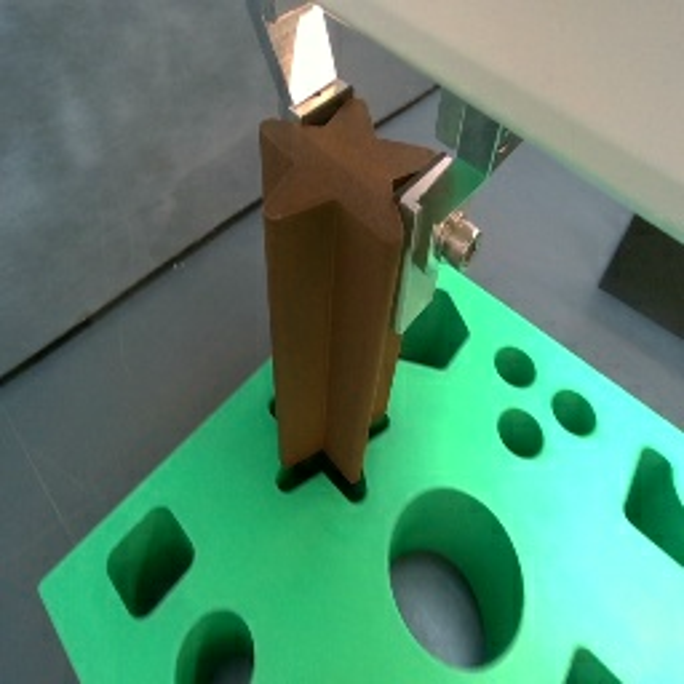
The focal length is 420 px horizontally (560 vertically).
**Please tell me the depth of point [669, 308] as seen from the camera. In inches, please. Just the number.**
12.1

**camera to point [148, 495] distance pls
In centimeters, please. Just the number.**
17.3

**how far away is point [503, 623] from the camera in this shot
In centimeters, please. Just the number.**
17.3

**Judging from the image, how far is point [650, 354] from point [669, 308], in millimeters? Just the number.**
33

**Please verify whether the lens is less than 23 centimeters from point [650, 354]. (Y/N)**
N

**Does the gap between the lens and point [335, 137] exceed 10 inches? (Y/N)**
N

